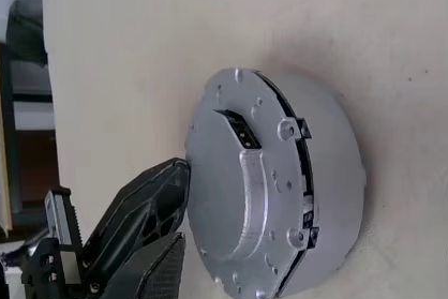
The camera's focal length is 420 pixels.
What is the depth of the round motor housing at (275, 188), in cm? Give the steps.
True span ≈ 7.9 cm
Opposite edges: (275, 74), (275, 297)
Apparent span = 297 - 74 = 223 px
Distance from the camera = focal length × true span / apparent span = 420 × 7.9 / 223 = 14.9 cm
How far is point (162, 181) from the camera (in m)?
0.174
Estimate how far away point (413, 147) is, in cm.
13.9
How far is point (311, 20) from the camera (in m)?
0.171
